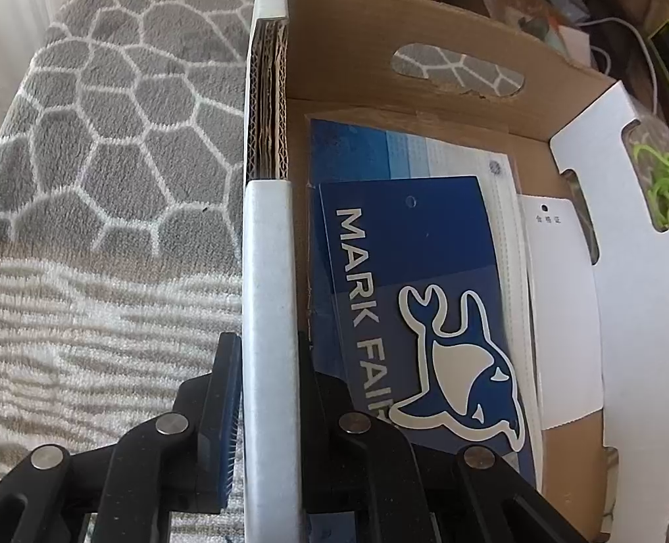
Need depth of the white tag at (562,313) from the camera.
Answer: I'd estimate 171 millimeters.
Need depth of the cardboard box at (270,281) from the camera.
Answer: I'd estimate 76 millimeters.
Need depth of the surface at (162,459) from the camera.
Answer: I'd estimate 64 millimeters.
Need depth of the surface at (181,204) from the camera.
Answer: I'd estimate 138 millimeters.
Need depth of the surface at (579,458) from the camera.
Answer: I'd estimate 160 millimeters.
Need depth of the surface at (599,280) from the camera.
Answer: I'd estimate 181 millimeters.
